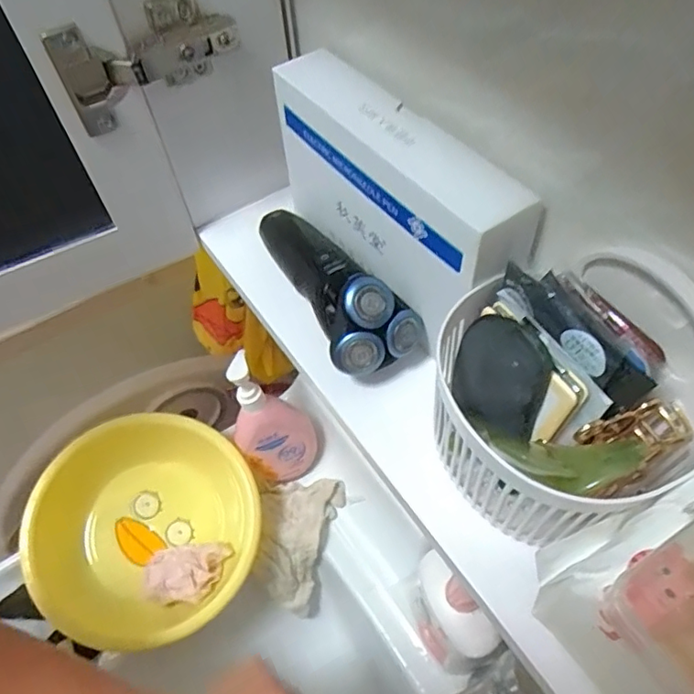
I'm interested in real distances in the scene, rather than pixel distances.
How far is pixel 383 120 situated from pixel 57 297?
27.1 centimetres

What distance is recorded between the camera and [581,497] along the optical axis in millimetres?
214

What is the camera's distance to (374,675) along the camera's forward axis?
670mm

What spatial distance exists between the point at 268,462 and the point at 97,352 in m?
0.361

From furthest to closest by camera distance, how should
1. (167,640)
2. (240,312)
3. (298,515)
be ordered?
(240,312), (298,515), (167,640)

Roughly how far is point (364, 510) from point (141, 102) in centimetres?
57.6

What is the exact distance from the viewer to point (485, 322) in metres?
0.263

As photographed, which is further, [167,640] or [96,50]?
[167,640]

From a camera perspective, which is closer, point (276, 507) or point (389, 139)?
point (389, 139)

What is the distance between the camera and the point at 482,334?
267 mm

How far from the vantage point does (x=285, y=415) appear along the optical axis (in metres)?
0.609

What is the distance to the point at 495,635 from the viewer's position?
0.468 metres

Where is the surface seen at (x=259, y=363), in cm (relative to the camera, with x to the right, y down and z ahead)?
(-12.3, 2.4, 77.5)

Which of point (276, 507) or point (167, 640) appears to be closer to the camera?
point (167, 640)

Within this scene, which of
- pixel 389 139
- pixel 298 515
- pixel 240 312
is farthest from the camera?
pixel 240 312

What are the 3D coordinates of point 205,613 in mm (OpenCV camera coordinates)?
(-139, 262, 540)

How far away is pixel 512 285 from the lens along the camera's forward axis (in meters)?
0.267

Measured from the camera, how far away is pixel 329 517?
2.106 feet

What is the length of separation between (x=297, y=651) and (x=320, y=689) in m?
0.051

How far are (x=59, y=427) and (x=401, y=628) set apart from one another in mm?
490

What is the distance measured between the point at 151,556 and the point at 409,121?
1.770 feet

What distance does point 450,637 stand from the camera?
48.0cm

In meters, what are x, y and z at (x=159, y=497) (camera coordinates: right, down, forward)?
(-0.217, 0.175, 0.637)
